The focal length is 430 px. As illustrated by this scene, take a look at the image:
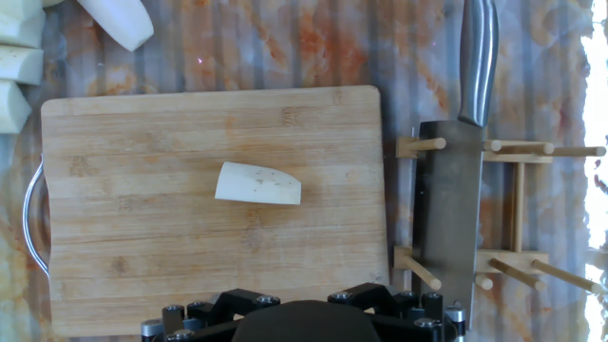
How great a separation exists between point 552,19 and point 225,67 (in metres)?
0.345

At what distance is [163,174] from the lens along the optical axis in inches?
16.81

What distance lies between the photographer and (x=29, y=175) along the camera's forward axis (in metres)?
0.439

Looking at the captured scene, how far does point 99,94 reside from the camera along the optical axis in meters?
0.442

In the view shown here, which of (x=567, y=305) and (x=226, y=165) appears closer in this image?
(x=226, y=165)

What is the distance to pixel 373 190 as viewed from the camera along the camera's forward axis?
43.2cm

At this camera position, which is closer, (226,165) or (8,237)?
(226,165)

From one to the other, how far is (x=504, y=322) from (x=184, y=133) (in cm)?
38.5

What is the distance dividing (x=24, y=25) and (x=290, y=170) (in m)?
0.289

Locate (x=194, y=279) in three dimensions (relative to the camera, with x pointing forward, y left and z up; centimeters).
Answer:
(42.9, 11.3, -10.2)

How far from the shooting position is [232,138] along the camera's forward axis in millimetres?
428

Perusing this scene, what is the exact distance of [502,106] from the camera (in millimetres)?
450

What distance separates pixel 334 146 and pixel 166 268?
0.680 feet

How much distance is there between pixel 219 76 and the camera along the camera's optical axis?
444mm

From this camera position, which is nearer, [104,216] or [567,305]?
[104,216]

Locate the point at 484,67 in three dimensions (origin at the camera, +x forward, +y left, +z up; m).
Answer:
(0.356, -0.146, 0.090)

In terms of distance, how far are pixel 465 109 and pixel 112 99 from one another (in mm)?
333

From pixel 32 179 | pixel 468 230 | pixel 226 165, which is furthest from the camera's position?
pixel 32 179

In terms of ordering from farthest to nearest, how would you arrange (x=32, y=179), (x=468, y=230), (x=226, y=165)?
(x=32, y=179) → (x=226, y=165) → (x=468, y=230)

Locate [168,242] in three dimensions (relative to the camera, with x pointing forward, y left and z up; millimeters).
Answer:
(428, 138, -65)

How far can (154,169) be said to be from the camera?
0.427m

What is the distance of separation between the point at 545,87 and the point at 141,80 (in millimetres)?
421

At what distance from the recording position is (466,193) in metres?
0.371
